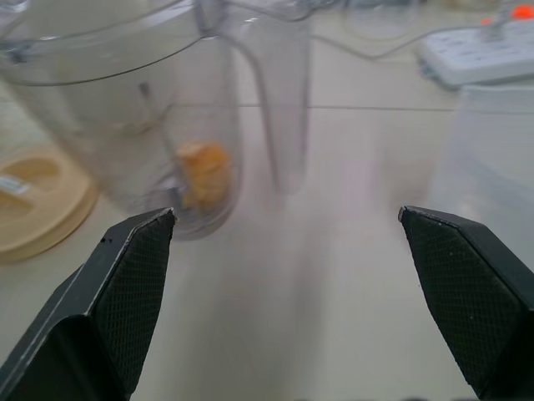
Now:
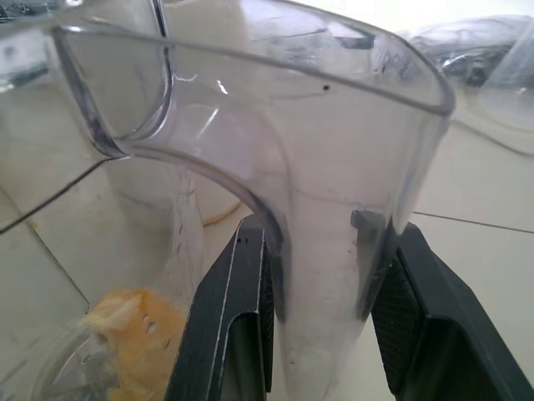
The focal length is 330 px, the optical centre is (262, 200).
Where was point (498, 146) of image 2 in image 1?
[348, 55]
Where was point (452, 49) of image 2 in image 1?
out of view
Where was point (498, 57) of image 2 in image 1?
out of view
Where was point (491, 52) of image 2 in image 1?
out of view
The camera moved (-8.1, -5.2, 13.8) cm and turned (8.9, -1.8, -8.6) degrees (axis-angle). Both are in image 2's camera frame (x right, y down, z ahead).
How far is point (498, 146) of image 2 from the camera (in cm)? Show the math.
Same point in image 1: (348, 55)
Lens distortion: small
With the camera's turn undone = (348, 55) rotated by (-8.9, 1.8, 8.6) degrees = (371, 126)
Parallax in x = 371 - 498 = -127 px
Pixels from centre = 371 - 262 = 109 px
Depth = (focal length · move right - pixels from centre · move ahead) / parallax = (330 · (-8.1) - 109 · 13.8) / (-127) = (-2673 - 1504.2) / (-127) = -4177.2 / (-127) = 32.9 cm
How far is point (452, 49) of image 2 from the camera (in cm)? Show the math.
Same point in image 1: out of view, so can't triangulate
Depth by eye ≈ 43.9 cm
